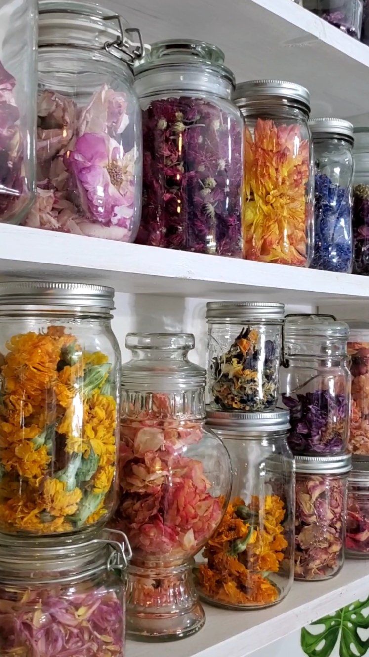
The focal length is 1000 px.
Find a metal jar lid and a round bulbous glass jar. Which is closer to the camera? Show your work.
Metal jar lid: pixel (244, 311), depth ≈ 90.5 cm
Round bulbous glass jar: pixel (167, 483), depth ≈ 80.9 cm
Compare the depths: 80.9 < 90.5
Closer to the camera: round bulbous glass jar
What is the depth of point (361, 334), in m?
1.054
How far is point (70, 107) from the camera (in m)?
0.718
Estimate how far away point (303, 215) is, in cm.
88.2
